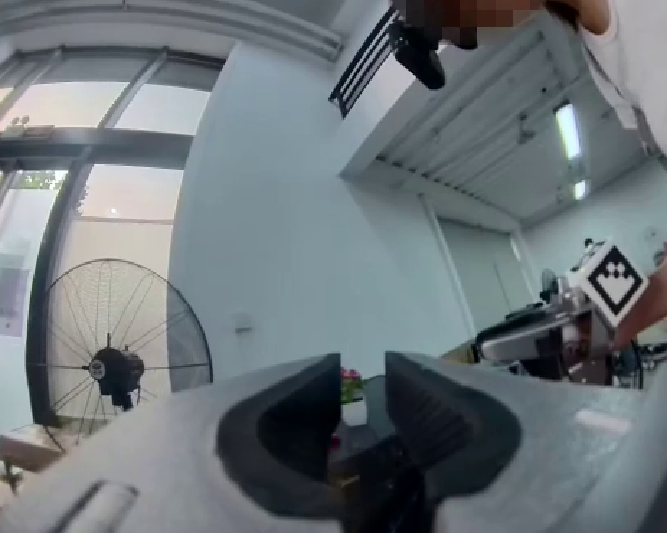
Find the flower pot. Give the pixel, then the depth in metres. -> (353, 396), 0.54 meters
